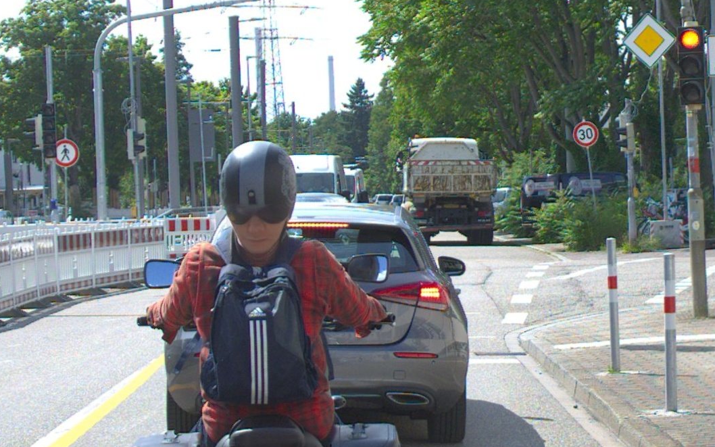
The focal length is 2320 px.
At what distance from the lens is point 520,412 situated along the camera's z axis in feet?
52.4

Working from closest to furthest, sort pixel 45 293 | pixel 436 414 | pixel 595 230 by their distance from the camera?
pixel 436 414 < pixel 45 293 < pixel 595 230

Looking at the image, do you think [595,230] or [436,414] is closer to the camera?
[436,414]

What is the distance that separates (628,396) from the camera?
51.8 feet

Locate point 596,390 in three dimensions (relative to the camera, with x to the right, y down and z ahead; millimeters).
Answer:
(1754, 1219, 16969)

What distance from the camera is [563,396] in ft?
56.8

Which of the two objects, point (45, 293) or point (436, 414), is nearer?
point (436, 414)

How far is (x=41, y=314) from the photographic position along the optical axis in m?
31.0

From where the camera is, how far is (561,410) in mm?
16157

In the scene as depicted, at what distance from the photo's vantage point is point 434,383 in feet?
43.4

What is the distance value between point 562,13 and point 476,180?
48.1 ft

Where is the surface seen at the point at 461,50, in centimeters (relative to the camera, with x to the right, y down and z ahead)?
(346, -572, 7710)

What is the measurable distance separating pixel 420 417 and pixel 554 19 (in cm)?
6441

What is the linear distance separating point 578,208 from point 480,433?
2020 inches

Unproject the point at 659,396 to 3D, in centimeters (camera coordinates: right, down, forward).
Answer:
(206, 117, 1567)

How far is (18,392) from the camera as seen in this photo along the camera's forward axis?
18499 mm

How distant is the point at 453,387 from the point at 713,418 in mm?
1859

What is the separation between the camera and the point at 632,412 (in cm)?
1478

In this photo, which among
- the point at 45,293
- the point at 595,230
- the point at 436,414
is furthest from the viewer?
the point at 595,230

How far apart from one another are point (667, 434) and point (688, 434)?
17 cm

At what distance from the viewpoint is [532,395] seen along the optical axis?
17.2 m

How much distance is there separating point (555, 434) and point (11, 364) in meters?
8.71
